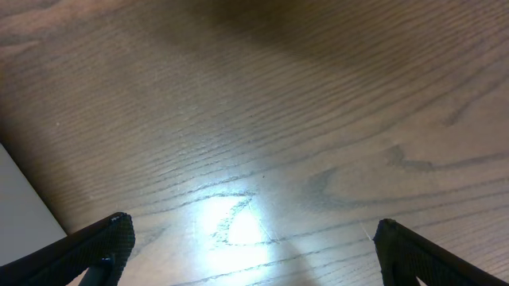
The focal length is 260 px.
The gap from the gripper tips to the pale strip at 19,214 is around 20.6 centimeters.
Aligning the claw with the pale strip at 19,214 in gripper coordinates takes 17.9 centimeters to the left and 6.1 centimeters down.
